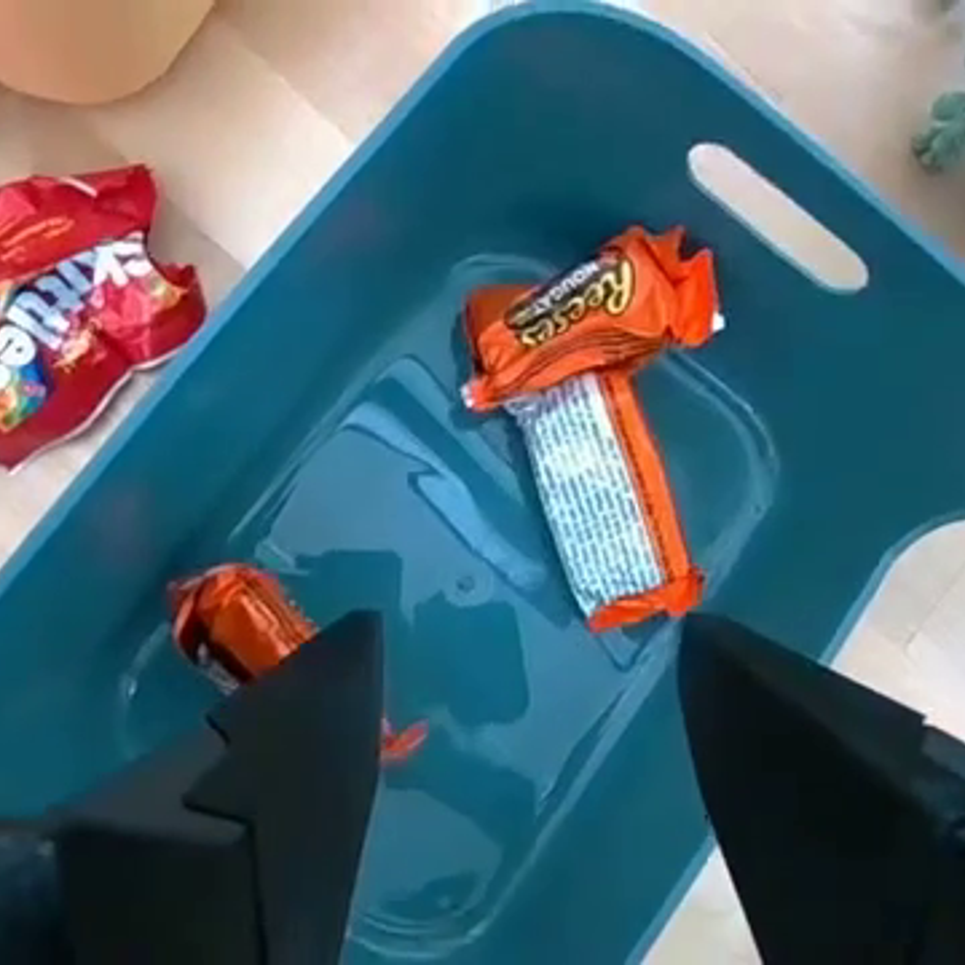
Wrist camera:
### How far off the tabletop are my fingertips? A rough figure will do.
About 123 mm.

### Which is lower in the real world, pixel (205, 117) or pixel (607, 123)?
Pixel (205, 117).

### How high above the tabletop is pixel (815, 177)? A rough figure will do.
About 78 mm.

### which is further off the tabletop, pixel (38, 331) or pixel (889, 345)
Pixel (889, 345).

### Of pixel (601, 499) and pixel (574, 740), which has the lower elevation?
Pixel (574, 740).

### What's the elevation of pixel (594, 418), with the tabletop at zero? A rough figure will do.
About 24 mm.

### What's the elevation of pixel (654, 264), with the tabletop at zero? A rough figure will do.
About 38 mm.

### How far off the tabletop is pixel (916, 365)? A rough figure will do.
About 61 mm.

